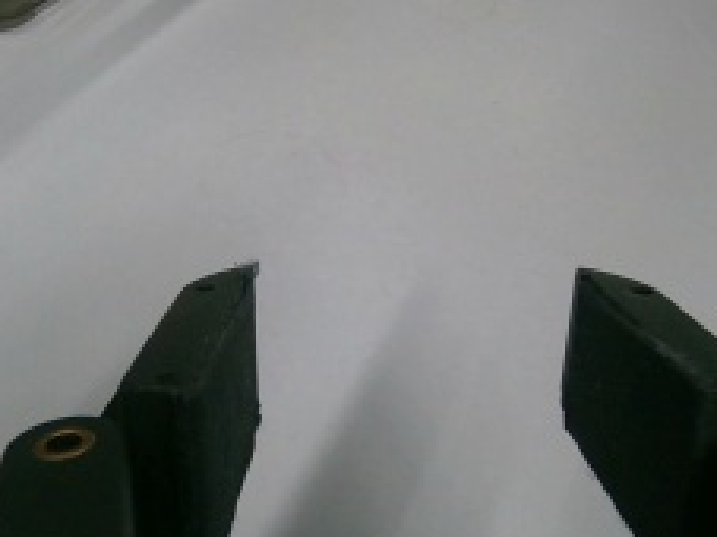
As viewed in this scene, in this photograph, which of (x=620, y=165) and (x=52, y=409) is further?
(x=620, y=165)

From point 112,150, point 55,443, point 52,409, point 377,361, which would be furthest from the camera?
point 112,150

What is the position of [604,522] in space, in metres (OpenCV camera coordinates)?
(0.055, 0.056, 0.151)

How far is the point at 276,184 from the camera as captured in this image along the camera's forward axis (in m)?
0.188

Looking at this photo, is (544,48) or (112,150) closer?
(112,150)

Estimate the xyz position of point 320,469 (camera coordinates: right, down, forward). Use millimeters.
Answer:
(-8, 43, 145)

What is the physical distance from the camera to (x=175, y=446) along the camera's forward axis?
70 millimetres

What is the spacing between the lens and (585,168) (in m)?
0.217

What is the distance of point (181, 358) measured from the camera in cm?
7.5

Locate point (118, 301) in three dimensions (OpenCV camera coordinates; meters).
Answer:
(-0.056, 0.008, 0.158)

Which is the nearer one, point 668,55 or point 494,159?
point 494,159

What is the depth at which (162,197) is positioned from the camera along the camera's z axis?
0.178 m

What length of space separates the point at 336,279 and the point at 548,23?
151mm

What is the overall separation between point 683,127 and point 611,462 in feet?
0.623

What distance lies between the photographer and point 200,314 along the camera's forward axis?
0.085 m

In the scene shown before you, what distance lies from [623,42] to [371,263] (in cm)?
15.6

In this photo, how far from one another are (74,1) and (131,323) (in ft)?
0.388

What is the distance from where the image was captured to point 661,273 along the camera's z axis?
198 millimetres

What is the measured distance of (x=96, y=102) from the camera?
0.192 metres

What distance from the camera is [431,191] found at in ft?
0.650

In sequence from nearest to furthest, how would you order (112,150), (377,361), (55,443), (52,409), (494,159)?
(55,443) → (52,409) → (377,361) → (112,150) → (494,159)

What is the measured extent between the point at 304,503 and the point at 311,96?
12.4cm

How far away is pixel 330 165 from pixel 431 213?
1.25 inches
